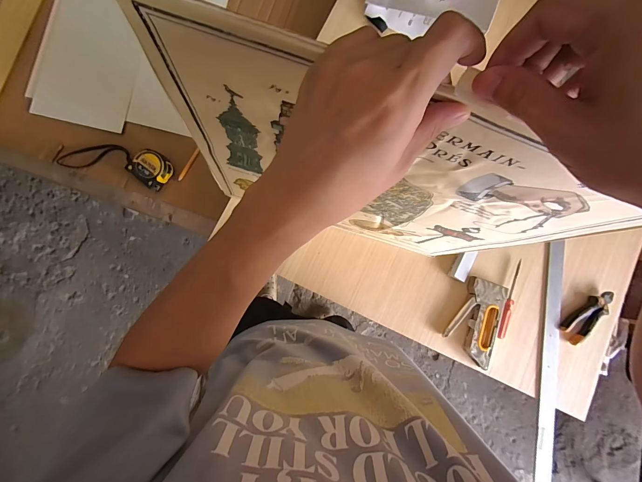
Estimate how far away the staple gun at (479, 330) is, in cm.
64.8
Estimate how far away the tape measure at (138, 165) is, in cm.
60.2
